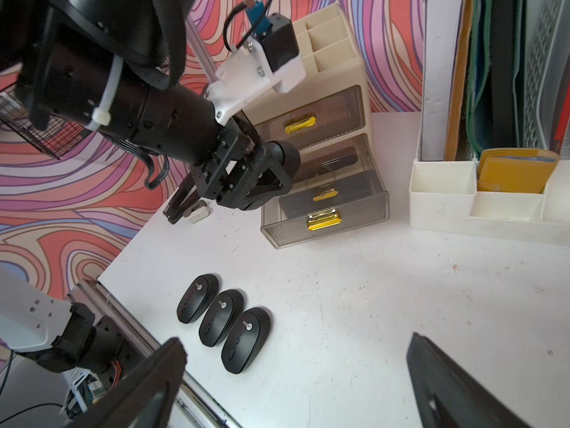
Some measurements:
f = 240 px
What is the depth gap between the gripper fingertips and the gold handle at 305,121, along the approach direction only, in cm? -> 34 cm
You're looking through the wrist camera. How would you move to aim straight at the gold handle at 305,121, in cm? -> right 0 cm and up 4 cm
